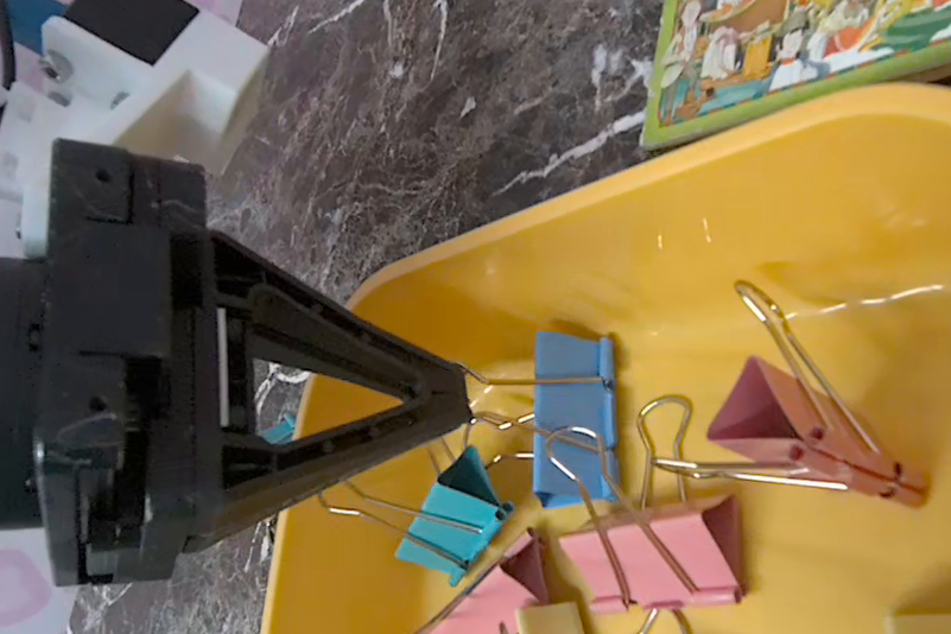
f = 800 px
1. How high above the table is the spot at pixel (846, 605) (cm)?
0.0cm.
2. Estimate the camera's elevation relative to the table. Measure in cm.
19.8cm.
